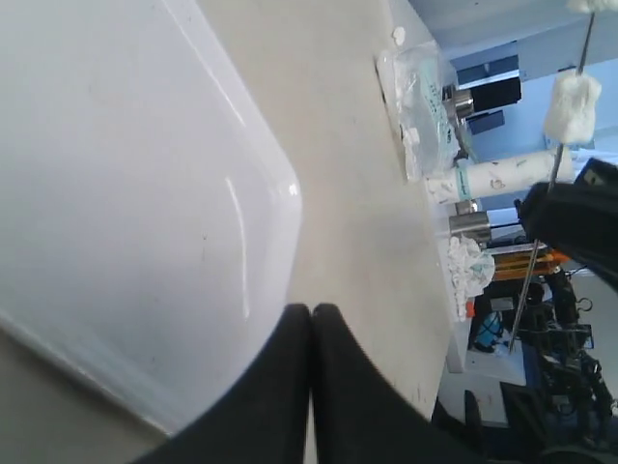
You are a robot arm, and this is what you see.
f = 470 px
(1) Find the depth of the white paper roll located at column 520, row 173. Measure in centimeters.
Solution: ~88.2 cm.
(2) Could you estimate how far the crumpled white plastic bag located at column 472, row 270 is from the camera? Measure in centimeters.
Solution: ~106.5 cm.
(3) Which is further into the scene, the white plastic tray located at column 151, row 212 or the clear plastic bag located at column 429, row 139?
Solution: The clear plastic bag.
